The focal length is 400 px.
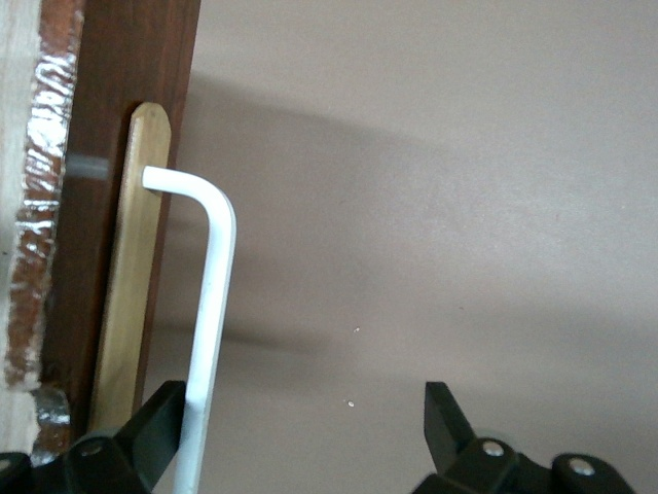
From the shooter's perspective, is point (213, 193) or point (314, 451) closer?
point (213, 193)

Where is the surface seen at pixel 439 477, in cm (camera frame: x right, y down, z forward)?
(2.4, 4.9, 8.7)

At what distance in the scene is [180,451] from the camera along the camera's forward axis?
0.450 feet

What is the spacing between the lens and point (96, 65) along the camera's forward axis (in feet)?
0.346

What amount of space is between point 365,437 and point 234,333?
12.0 centimetres

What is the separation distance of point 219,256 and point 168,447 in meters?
0.066

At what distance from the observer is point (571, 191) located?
28.2cm

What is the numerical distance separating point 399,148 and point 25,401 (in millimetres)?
243

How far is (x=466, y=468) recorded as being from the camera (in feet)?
0.311

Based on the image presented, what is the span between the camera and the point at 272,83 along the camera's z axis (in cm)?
27.5

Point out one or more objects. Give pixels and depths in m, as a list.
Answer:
- handle [211, 309]: 0.129 m

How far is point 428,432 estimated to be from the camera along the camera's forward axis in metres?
0.147

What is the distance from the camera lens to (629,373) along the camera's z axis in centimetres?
28.9

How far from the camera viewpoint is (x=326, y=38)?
274 mm

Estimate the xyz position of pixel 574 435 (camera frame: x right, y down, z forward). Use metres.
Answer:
(0.178, 0.135, 0.290)

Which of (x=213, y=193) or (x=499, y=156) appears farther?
(x=499, y=156)

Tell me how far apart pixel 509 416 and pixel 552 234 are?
0.136 metres
